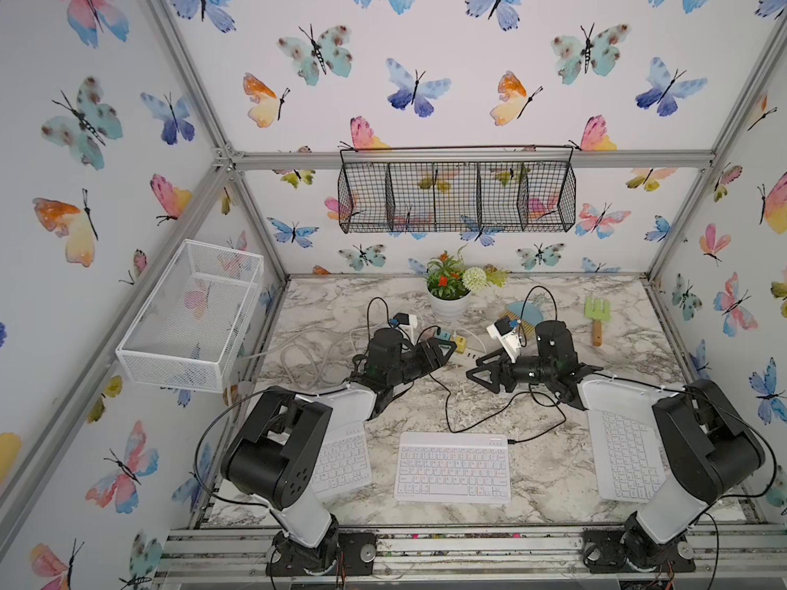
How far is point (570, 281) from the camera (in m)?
1.227
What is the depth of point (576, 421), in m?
0.930
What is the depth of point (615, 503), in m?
0.816
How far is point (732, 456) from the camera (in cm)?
47.8
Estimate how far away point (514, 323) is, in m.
0.792
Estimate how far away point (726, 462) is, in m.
0.470
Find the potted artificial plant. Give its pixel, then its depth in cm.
(450, 285), 100.6 cm
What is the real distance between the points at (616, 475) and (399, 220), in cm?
84.9
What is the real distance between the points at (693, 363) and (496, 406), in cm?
58.4
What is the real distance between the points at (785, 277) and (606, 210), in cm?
45.2
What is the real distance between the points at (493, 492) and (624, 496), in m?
0.276
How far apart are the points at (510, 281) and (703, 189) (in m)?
0.558
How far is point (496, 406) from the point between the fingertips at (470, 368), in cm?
16.0
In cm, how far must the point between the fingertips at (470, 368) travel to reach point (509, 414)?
17.6
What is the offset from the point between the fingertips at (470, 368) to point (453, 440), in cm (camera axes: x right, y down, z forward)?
-3.8, 16.9, 3.7
